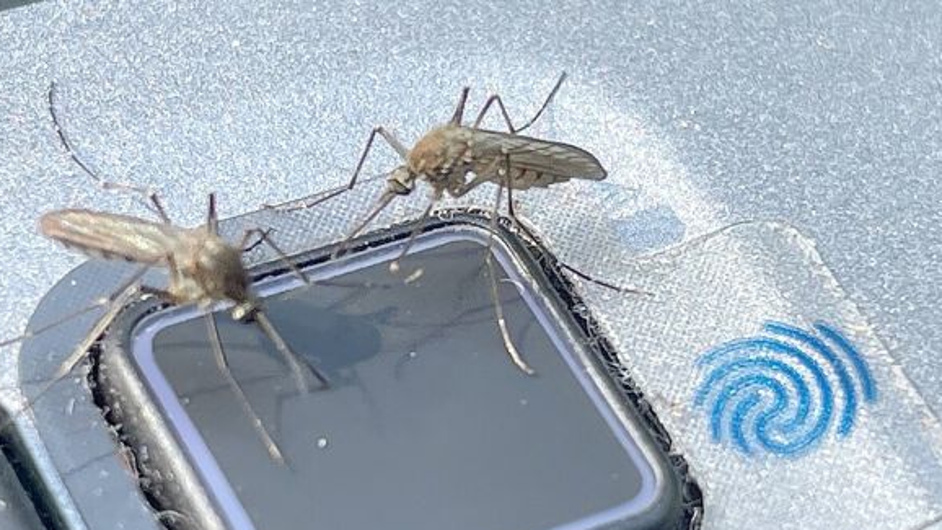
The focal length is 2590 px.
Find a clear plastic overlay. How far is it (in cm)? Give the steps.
Position in the image: (695, 369)
Edges: (88, 519), (916, 395)
Span in the image = sqrt((916 - 88)**2 + (519 - 395)**2) = 837 px
Physical span ~ 2.0 cm
Depth = focal length * physical span / span in the image = 2590 * 2.0 / 837 = 6.2 cm
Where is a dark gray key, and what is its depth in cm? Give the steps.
Position in the image: (395, 457)
Edges: (126, 432), (683, 481)
Span in the image = sqrt((683 - 126)**2 + (481 - 432)**2) = 559 px
Physical span ~ 1.3 cm
Depth = focal length * physical span / span in the image = 2590 * 1.3 / 559 = 6.0 cm
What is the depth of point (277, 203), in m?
0.067
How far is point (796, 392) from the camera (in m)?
0.063
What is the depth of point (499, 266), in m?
0.063
